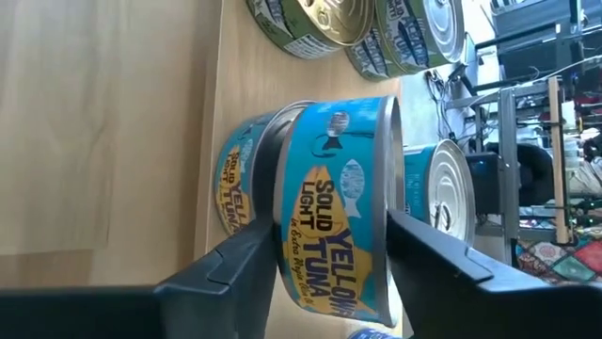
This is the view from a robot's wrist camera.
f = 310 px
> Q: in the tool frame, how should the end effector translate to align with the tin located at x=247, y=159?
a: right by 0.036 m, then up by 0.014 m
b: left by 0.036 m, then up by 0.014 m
b
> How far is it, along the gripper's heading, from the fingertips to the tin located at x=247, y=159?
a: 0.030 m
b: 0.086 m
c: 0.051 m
a
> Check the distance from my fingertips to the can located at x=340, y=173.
0.028 m
